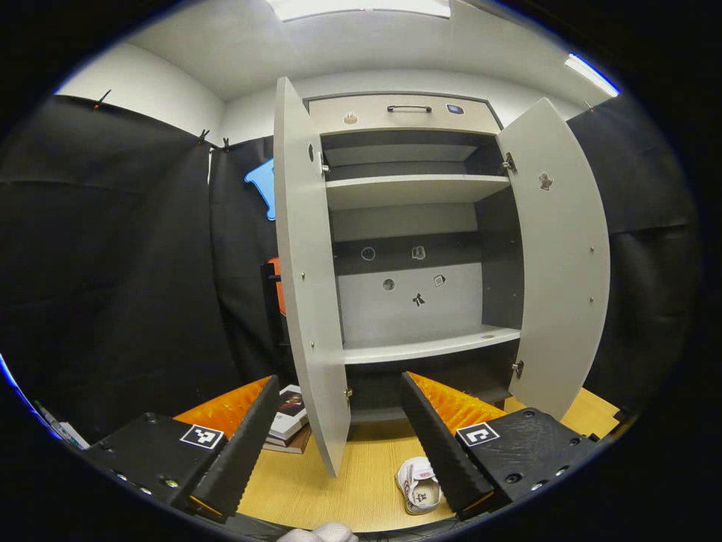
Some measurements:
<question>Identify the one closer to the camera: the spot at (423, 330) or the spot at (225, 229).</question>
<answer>the spot at (423, 330)</answer>
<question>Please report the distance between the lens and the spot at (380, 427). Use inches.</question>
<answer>~21.8 inches</answer>
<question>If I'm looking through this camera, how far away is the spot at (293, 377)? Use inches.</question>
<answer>~35.8 inches</answer>
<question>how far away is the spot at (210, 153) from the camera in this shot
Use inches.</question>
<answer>~32.7 inches</answer>
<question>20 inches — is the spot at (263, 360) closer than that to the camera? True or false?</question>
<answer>false</answer>
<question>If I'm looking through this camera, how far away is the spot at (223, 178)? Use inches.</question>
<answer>~33.8 inches</answer>
